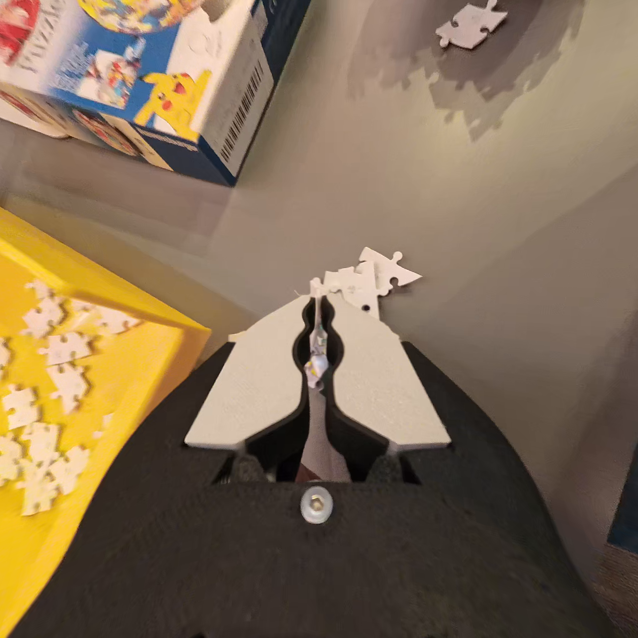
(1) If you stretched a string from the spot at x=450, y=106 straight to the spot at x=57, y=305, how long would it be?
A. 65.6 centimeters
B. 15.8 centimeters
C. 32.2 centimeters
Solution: C.
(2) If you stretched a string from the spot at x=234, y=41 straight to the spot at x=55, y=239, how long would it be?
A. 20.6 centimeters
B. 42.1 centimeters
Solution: A.
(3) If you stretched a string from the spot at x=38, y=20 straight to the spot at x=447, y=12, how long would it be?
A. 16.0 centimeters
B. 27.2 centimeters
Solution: B.
